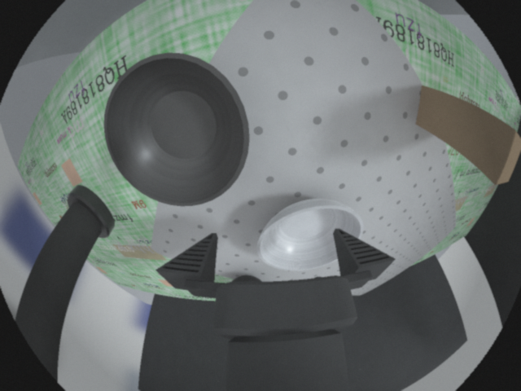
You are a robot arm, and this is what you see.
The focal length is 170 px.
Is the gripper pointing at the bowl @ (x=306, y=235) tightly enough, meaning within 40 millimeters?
No.
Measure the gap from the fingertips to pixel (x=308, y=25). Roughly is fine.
Approx. 151 millimeters.
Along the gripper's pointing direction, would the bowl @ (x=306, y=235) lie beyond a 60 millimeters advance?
No.
